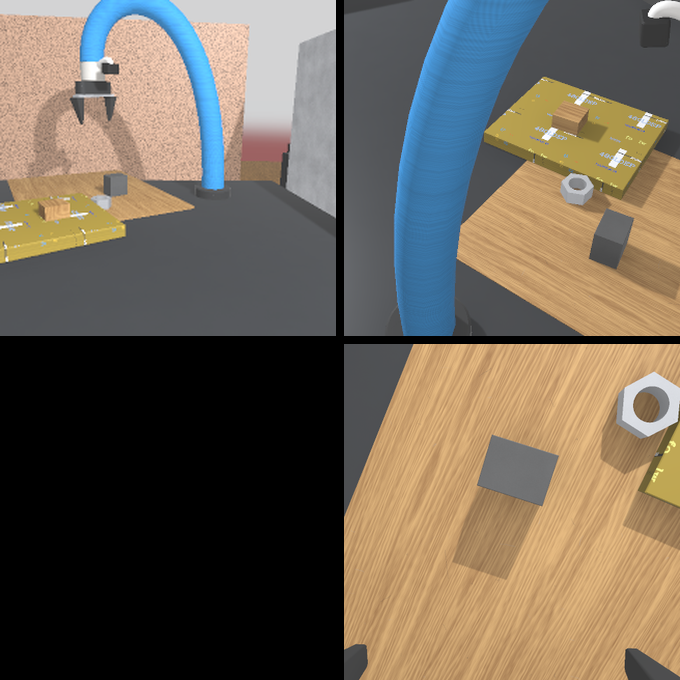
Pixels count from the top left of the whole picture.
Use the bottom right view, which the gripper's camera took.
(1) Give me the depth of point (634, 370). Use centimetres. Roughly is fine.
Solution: Approx. 26 centimetres.
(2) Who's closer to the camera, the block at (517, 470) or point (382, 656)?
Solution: The block at (517, 470).
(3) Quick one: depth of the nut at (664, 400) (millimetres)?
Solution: Approx. 249 millimetres.
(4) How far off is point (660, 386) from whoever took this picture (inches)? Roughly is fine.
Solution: Approx. 9 inches.
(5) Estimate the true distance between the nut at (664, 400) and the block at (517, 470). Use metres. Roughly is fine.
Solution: Approx. 0.12 metres.
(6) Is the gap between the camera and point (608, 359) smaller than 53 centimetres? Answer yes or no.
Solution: Yes.
